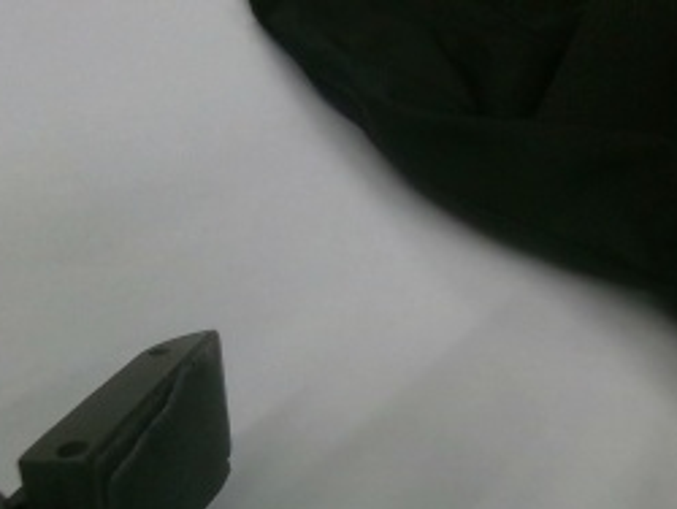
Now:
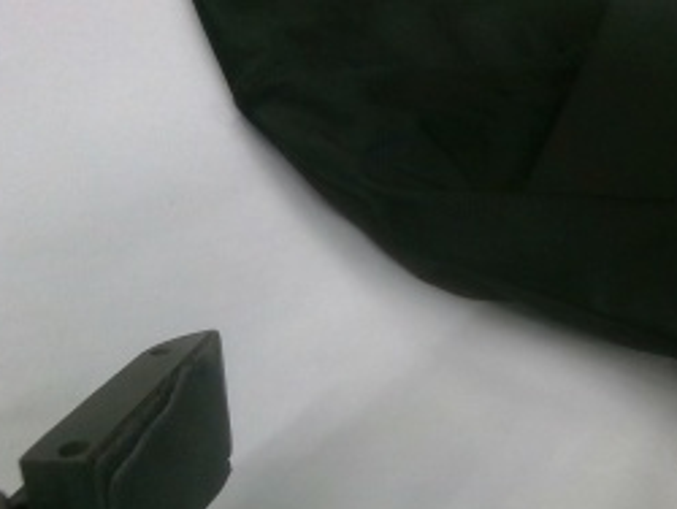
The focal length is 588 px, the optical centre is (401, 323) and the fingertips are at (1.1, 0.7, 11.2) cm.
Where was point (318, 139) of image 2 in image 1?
[329, 41]
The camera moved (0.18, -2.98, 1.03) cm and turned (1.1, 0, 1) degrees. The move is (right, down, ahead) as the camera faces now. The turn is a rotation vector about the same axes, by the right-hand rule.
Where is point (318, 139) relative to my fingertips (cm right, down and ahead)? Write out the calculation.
Same point in image 1: (329, 41)
Lens distortion: small
With the camera's turn undone = (329, 41) rotated by (-1.1, 0, -1) degrees = (325, 56)
Disparity in y = 56 - 139 = -83 px
Pixels from centre = 56 - 323 = -267 px
Depth = (focal length × move down - pixels from centre × move ahead) / disparity = (588 × (-2.98) - (-267) × 1.03) / (-83) = (-1752.24 - (-275.01)) / (-83) = -1477.23 / (-83) = 17.8 cm
Right of the camera = (x - centre x) × depth / focal length = (318 - 401) × 17.8 / 588 = -2.5 cm
Down from the camera = (y - centre y) × depth / focal length = (139 - 323) × 17.8 / 588 = -5.6 cm
Offset = (right, down, depth) - fingertips = (-2.5, -5.6, 17.8) - (1.1, 0.7, 11.2) = (-3.6, -6.3, 6.6) cm
Between the fingers? no
